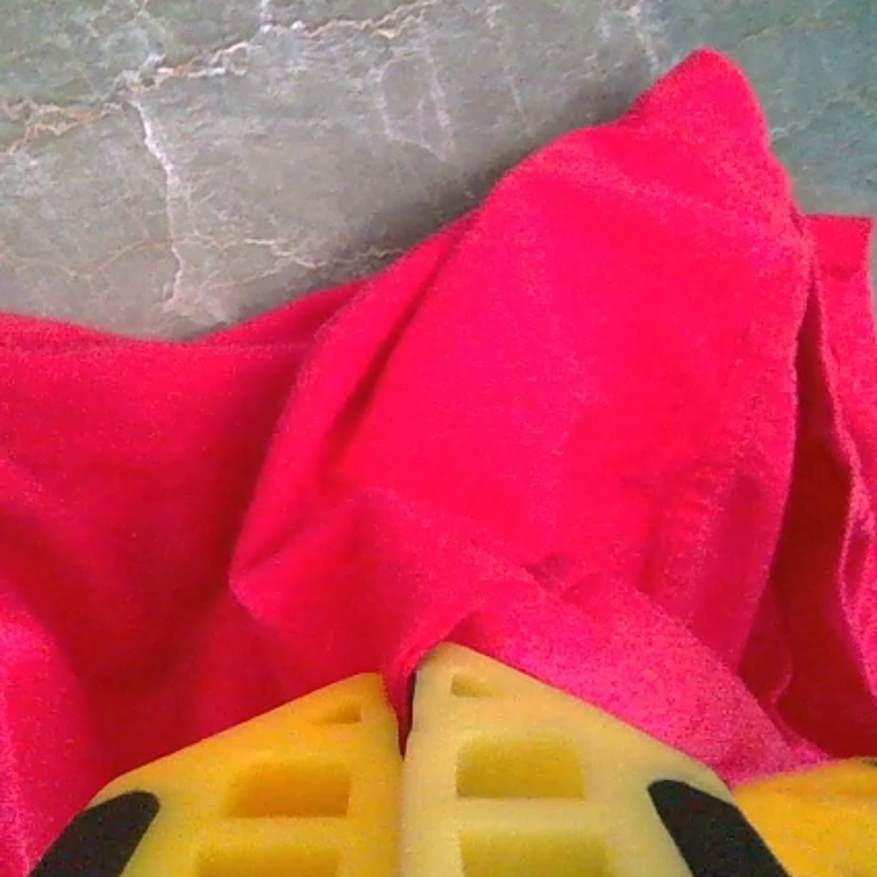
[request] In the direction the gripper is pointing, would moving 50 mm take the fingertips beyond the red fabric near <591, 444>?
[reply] No
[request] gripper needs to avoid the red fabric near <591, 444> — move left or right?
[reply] Left
